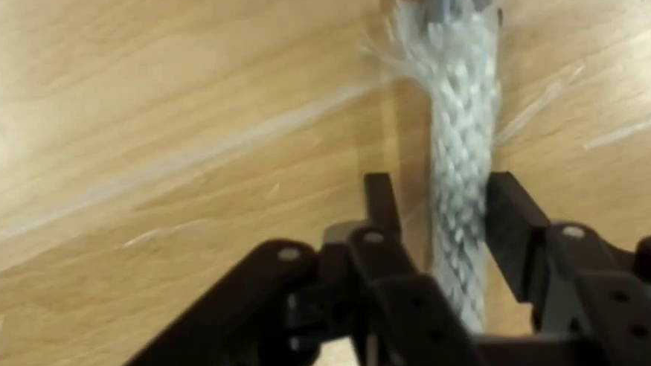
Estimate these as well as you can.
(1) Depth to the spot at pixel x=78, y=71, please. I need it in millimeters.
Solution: about 164mm
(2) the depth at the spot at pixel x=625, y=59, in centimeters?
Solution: about 15.9cm
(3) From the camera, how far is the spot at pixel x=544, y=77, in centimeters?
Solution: about 16.1cm
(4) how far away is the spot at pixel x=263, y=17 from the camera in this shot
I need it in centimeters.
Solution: about 15.8cm
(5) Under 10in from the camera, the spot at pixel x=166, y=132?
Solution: yes
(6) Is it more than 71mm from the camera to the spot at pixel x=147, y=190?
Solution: yes
